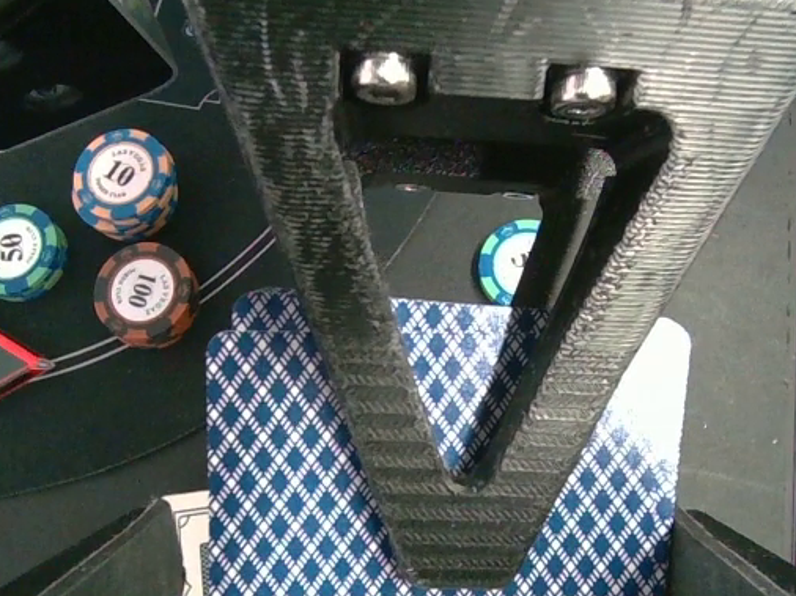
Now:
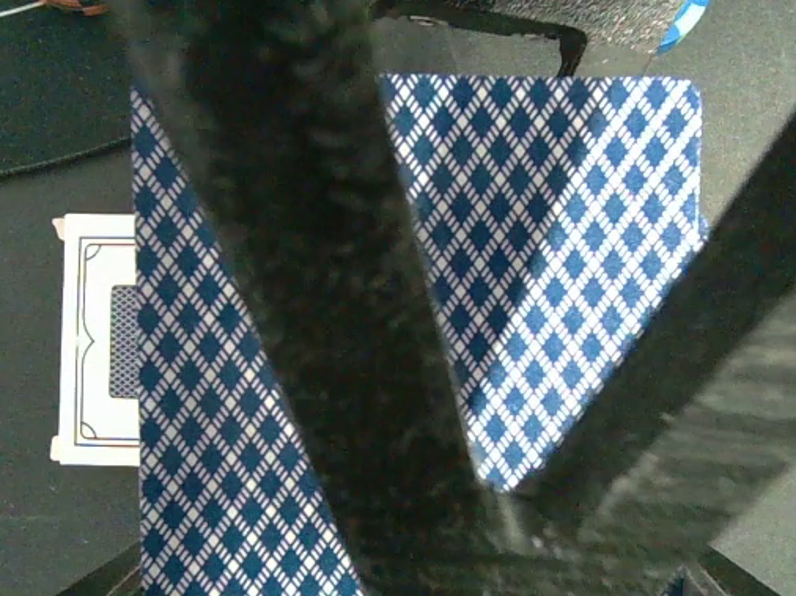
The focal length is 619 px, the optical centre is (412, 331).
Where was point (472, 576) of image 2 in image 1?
moved
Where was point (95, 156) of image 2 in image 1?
[174, 444]
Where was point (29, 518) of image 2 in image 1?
out of view
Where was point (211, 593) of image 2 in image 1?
out of view
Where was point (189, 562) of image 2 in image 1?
out of view
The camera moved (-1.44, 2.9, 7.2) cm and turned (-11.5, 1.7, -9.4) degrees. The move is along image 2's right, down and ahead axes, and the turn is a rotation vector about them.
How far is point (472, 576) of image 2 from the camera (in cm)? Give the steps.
Match in image 1: it moved, so can't triangulate
Depth by eye ~ 4.3 cm
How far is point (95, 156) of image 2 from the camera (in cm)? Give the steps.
Match in image 1: (174, 444)
Lens distortion: small
Corrected for the turn = (174, 444) rotated by (11.5, -1.7, 9.4) degrees = (150, 278)
Parallax in y = 278 - 156 = 122 px
Pixels from centre = 278 - 331 = -53 px
Depth = (focal length * move down - pixels from centre * move ahead) / parallax = (619 * 2.9 - (-53) * 7.2) / 122 = (1795.1 - (-381.6)) / 122 = 2176.7 / 122 = 17.8 cm
